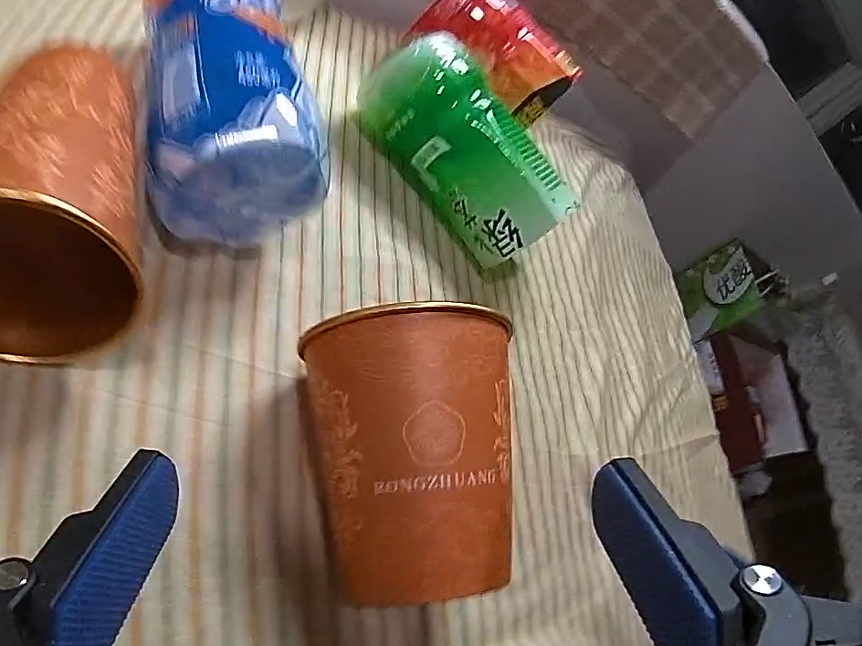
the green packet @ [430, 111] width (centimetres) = 6.2
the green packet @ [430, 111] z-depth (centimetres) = 25.9
